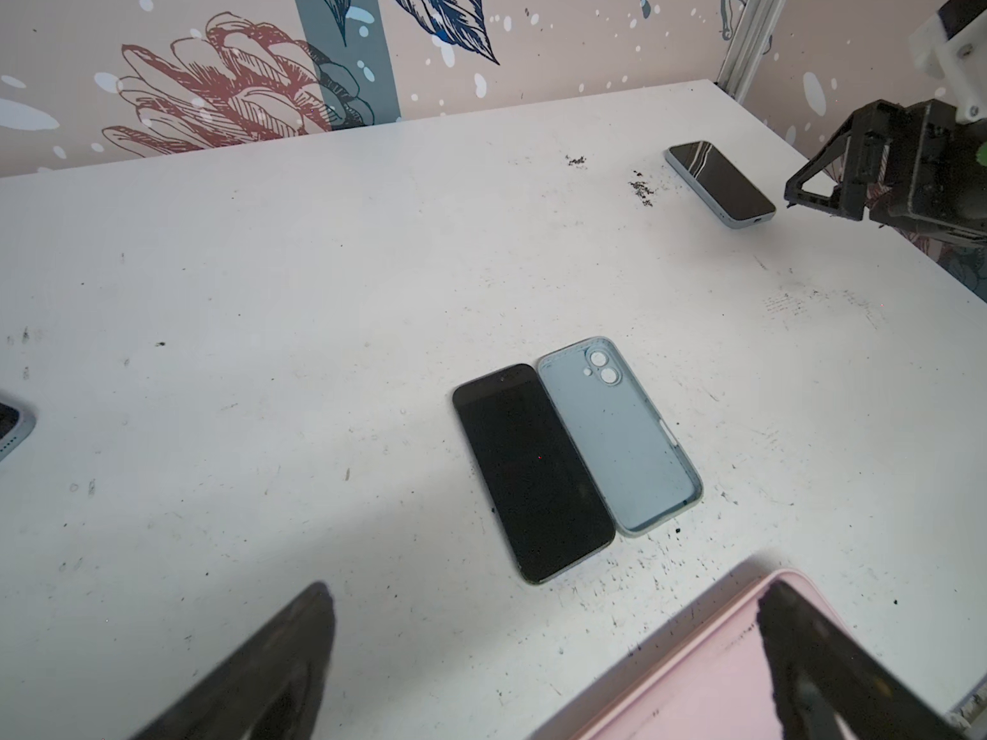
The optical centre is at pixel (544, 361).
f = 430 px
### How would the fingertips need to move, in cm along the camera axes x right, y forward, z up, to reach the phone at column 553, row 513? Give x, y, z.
(0.7, 20.5, -5.1)

